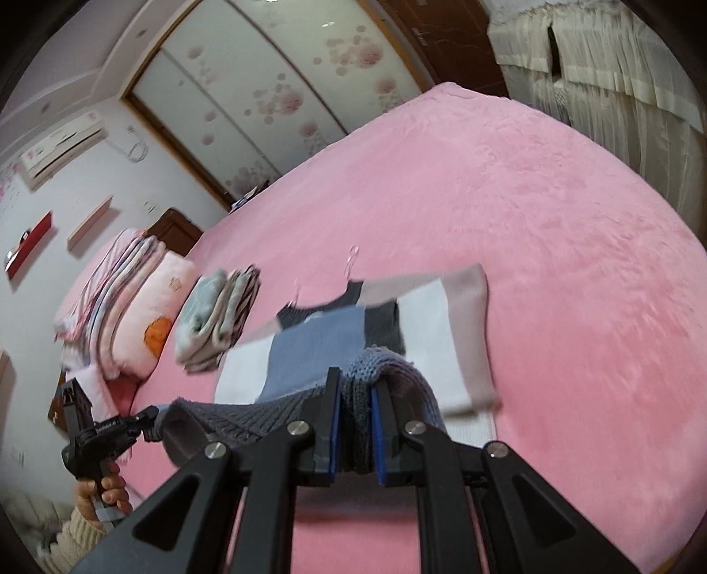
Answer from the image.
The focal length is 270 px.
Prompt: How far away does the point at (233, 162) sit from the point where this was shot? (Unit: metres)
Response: Maybe 2.049 m.

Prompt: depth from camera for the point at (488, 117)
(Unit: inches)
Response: The point at (488, 117) sits about 19.7 in away.

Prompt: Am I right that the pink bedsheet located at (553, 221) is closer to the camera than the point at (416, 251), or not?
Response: yes

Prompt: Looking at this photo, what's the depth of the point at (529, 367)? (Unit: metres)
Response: Looks like 0.204 m.

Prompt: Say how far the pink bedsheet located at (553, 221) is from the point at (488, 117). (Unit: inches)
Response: That's roughly 17.8 in.

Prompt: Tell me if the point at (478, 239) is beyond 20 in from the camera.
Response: no

